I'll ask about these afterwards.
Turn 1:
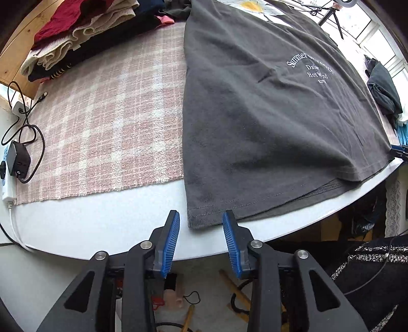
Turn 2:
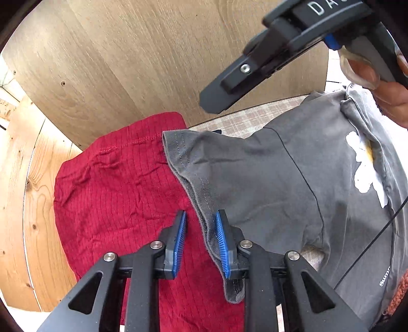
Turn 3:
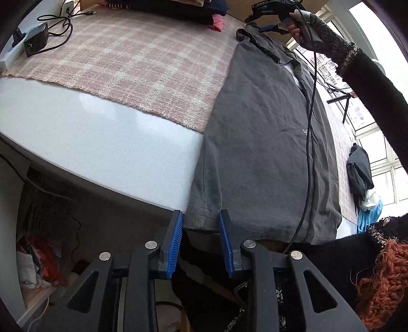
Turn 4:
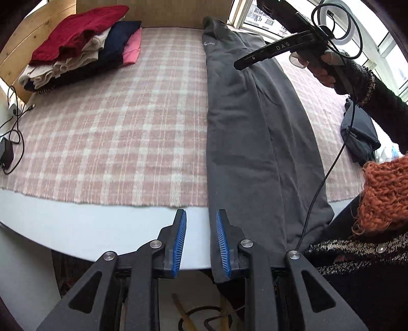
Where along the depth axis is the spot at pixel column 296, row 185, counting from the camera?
207mm

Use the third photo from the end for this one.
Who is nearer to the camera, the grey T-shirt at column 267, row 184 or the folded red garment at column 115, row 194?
the folded red garment

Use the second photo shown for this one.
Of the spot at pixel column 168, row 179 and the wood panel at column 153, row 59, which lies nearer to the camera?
the spot at pixel column 168, row 179

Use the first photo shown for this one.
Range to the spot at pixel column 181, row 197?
155mm

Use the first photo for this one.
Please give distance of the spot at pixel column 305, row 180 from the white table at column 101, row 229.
246mm

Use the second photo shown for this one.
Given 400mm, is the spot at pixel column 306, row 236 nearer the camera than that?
yep

